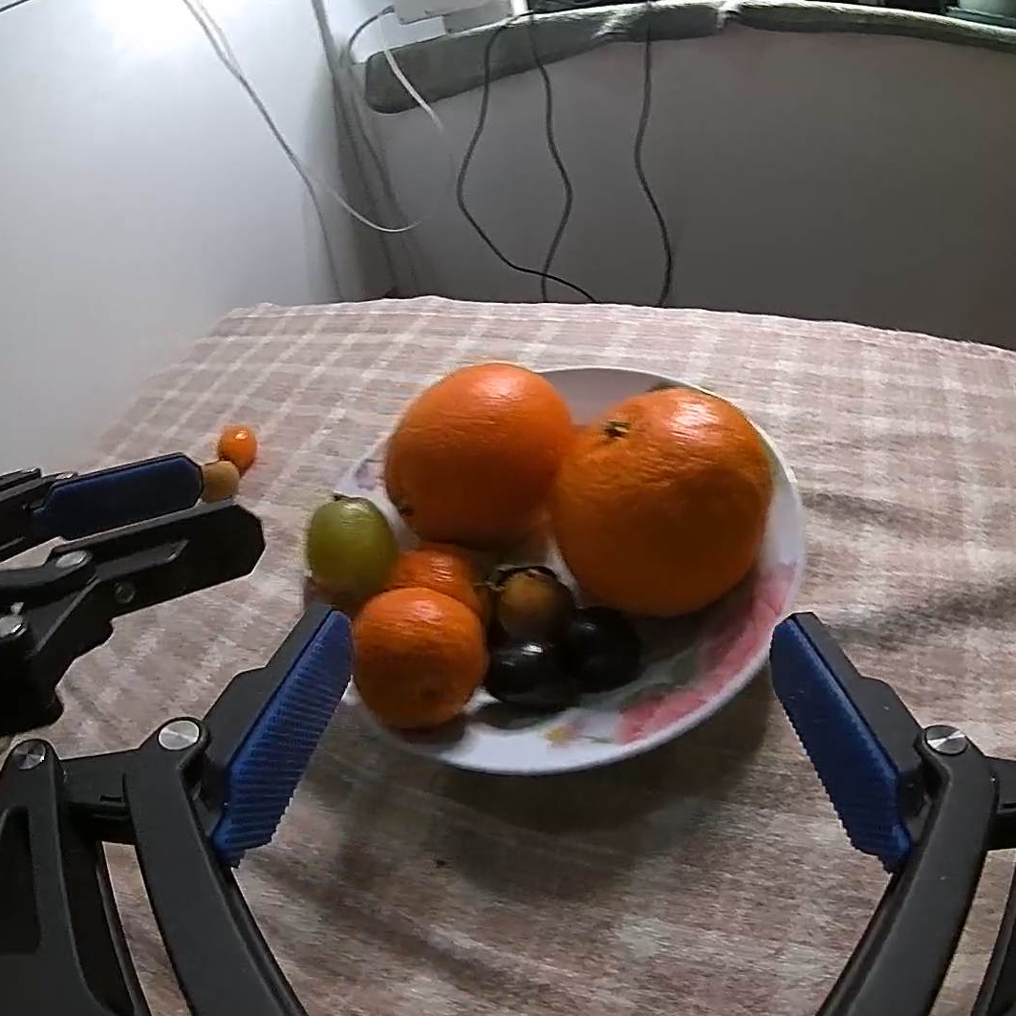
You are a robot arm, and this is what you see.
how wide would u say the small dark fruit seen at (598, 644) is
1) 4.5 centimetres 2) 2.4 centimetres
2)
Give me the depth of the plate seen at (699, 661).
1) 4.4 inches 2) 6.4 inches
2)
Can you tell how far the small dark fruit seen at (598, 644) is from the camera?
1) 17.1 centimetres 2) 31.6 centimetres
1)
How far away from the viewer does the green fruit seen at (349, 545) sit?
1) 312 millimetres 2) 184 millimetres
2)
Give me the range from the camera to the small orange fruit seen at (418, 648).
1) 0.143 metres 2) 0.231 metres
1)
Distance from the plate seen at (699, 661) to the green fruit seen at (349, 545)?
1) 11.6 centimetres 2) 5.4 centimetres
1)
